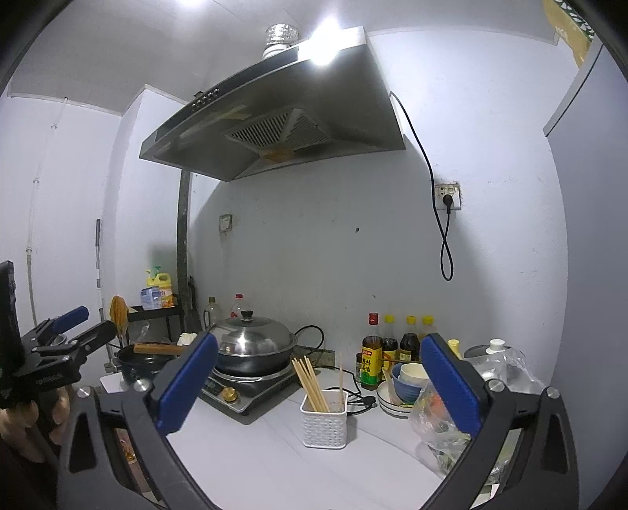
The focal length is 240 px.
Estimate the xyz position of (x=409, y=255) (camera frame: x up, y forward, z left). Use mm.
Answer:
(23, 780, -312)

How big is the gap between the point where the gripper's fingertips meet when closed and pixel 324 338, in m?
0.843

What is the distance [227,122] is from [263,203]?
17.92 inches

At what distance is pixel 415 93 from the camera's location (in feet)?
2.395

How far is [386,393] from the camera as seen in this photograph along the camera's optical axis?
0.622 metres

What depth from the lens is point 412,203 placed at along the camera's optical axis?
30.32 inches

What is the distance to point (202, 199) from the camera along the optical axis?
4.202ft

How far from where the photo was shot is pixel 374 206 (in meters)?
0.832

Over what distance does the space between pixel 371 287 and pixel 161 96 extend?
1.750 metres

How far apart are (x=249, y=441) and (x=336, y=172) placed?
938 mm

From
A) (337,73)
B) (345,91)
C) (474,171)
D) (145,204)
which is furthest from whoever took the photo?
(145,204)

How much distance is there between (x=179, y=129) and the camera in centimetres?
57.7

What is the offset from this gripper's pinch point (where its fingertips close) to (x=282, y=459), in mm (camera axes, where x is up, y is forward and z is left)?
(-398, 265, 80)

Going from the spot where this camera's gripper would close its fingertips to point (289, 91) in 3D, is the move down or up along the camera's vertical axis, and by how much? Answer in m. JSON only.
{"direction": "up", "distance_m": 0.468}

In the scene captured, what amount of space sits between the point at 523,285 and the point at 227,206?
1347 mm

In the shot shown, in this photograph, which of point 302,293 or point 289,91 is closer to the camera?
point 289,91

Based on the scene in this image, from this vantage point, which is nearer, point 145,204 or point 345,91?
point 345,91

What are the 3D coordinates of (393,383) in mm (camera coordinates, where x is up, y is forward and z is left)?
(-372, 649, -231)

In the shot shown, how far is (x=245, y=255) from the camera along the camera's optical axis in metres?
1.116

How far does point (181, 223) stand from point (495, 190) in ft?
4.945

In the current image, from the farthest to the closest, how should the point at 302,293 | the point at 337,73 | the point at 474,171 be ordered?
the point at 302,293 > the point at 474,171 > the point at 337,73

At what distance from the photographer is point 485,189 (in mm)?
646

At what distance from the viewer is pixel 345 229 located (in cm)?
88.5

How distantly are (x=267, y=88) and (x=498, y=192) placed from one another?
775 mm

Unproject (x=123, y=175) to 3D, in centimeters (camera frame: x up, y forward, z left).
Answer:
(49.9, 97.0, 111.2)

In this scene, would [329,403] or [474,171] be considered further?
[474,171]

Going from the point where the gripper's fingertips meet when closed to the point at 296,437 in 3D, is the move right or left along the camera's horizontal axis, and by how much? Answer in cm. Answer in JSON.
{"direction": "left", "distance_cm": 5.3}
